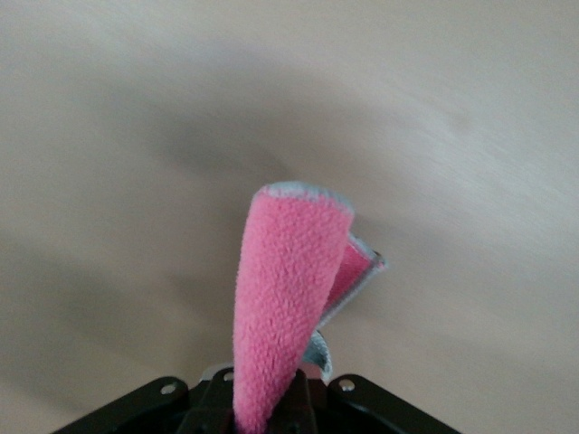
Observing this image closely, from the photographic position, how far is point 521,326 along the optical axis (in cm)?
17.2

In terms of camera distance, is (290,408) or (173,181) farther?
(173,181)

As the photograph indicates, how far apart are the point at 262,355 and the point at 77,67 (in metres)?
0.18

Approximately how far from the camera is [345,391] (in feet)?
0.35

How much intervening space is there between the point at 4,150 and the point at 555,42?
0.28 metres

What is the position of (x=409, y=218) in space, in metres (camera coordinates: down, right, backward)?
(0.000, 0.057, -0.169)

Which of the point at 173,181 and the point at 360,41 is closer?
the point at 360,41

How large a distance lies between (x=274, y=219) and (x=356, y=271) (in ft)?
0.30

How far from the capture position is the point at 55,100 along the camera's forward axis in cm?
18.4

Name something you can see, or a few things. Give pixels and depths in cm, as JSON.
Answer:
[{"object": "folded cloth", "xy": [289, 289], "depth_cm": 9.0}]

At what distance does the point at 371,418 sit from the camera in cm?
9.5

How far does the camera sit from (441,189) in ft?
0.54

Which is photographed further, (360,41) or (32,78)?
(32,78)

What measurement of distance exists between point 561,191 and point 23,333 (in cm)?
31.2

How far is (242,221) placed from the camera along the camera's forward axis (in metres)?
0.18

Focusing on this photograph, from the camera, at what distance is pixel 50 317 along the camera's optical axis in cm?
21.5

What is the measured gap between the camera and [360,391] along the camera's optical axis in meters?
0.10

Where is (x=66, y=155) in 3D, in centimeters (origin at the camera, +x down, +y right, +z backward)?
(-3.4, -12.3, -19.0)
